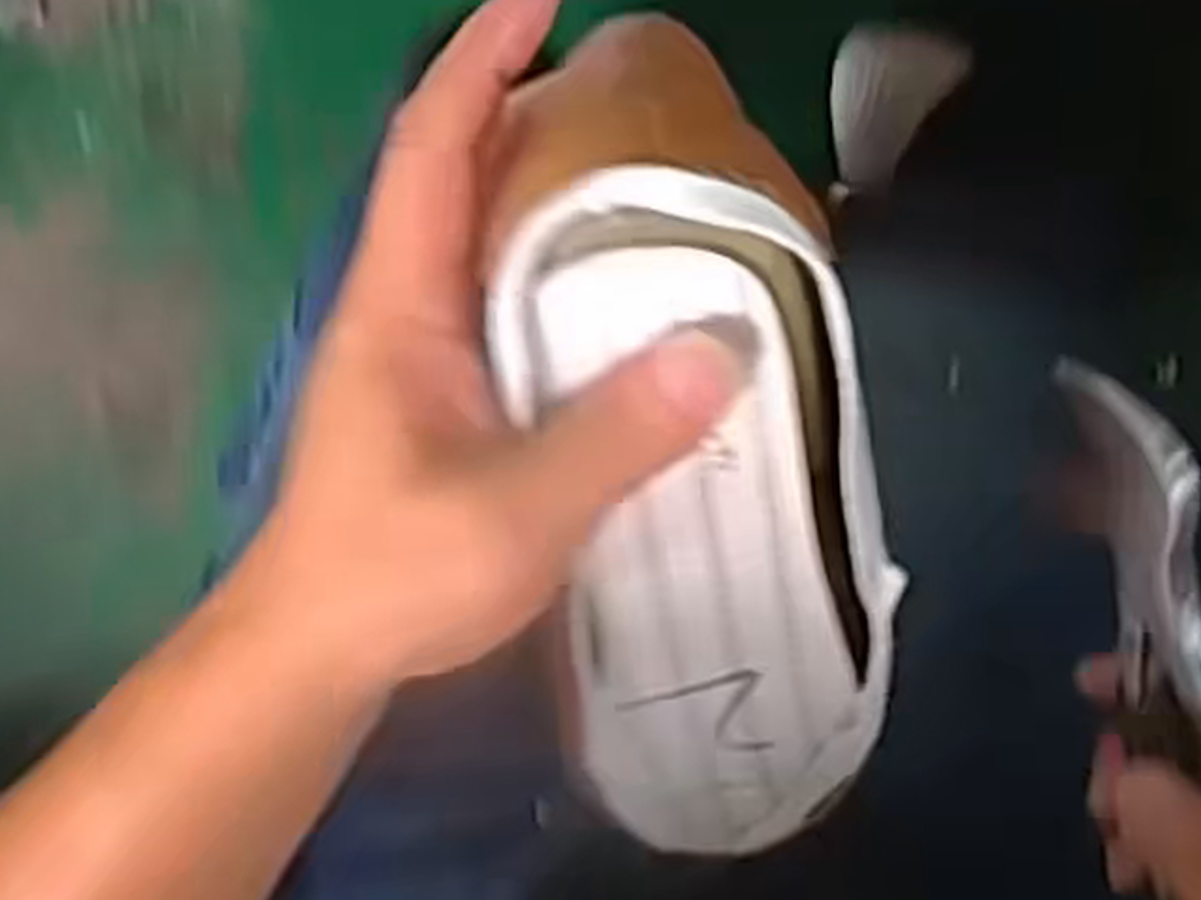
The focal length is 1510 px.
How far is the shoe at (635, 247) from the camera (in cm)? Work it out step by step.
Opposite edges: (598, 25), (779, 844)
True span parallel to the image plane ≈ 21.2 cm
Span in pixels = √((779 - 598)² + (844 - 25)²) = 839 px
Distance = focal length · true span / span in pixels = 1510 · 21.2 / 839 = 38.2 cm
